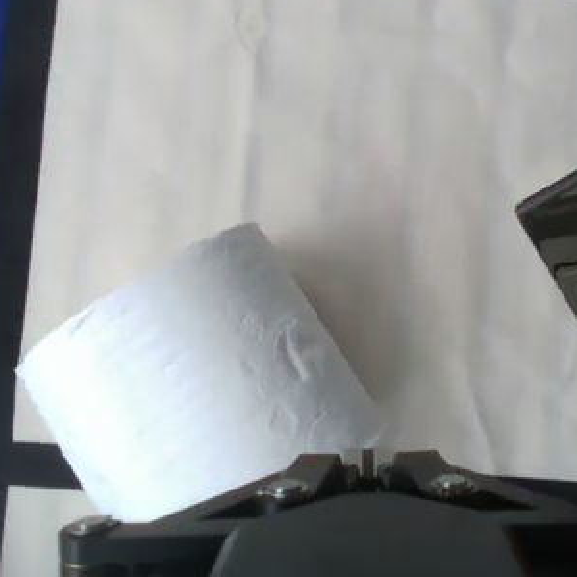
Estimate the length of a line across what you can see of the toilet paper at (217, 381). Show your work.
Real span: about 11.1 cm
Edge pixels: (73, 466), (319, 323)
Span in pixels = sqrt((319 - 73)^2 + (466 - 323)^2) = 285 px
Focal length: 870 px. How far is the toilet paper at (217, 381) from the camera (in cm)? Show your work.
Depth = focal length * real span / span in pixels = 870 * 11.1 / 285 = 33.9 cm
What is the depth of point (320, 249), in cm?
43.2
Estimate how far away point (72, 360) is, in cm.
32.8
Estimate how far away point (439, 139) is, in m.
0.436
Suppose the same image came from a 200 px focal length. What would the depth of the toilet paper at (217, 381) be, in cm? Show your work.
Depth = focal length * real span / span in pixels = 200 * 11.1 / 285 = 7.8 cm
